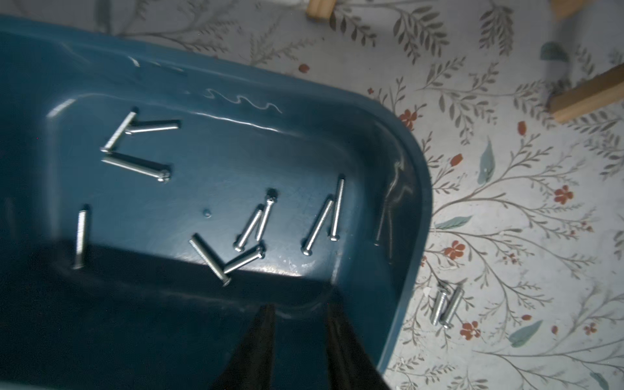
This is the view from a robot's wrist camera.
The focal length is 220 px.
The screws near (249,230) appears at a camera distance of 6.5 in.
The real-world distance between the screws near (249,230) and the surface at (432,59) is approximately 6.9 in.
In the real scene, the surface at (145,187) and the surface at (81,121) are separated by 2.2 in, point to point.
The distance from the surface at (444,222) to the surface at (211,352) is 7.6 in.
Between the surface at (81,121) and the surface at (369,124), the lens is nearest to the surface at (369,124).
The distance from the camera to the surface at (145,187) is 6.2 in.
The surface at (432,59) appears at a camera distance of 6.0 in.
The range from the camera to the surface at (440,224) is 6.9 in.
